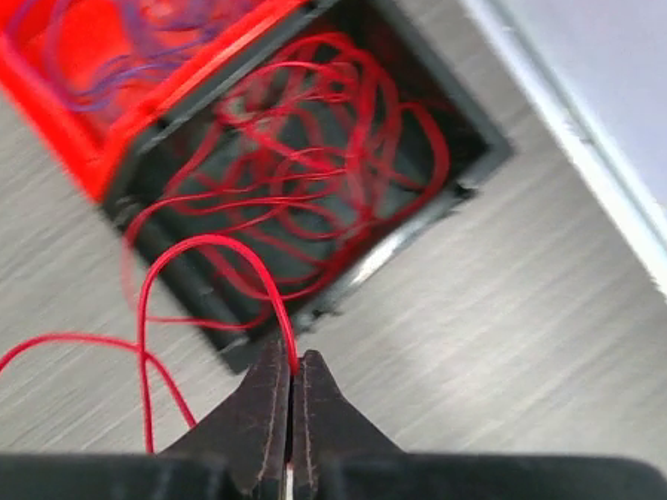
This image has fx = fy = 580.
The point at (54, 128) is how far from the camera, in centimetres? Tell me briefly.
The depth of the point at (54, 128) is 30.1 cm.
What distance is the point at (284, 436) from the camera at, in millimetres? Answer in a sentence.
The camera is separated from the point at (284, 436) by 89 mm.
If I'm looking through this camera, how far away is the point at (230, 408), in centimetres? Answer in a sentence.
The camera is separated from the point at (230, 408) by 10.0 cm.
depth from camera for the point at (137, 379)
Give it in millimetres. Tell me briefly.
The point at (137, 379) is at a depth of 334 mm.
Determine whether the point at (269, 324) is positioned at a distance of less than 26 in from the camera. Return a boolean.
True
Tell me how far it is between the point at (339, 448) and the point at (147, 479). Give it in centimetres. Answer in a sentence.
The direct distance between the point at (339, 448) and the point at (147, 479) works out to 5.3 cm.
